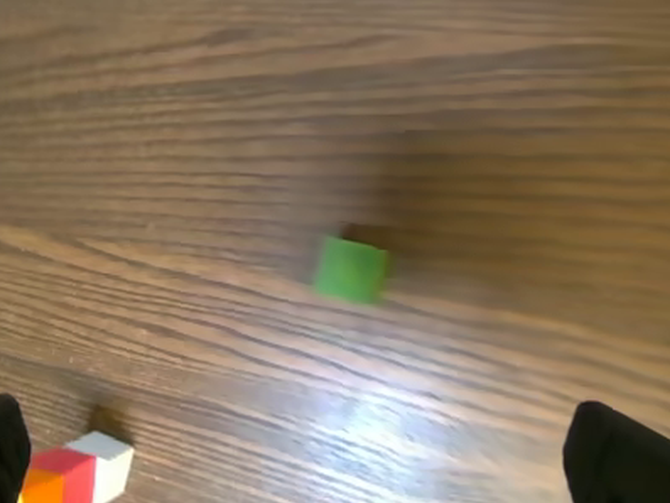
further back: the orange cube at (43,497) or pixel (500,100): Pixel (500,100)
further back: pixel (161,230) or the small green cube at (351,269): Pixel (161,230)
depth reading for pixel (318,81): 28.0 centimeters
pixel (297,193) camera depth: 27.8 centimeters
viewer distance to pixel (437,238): 26.4 centimeters
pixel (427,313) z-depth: 26.2 centimeters
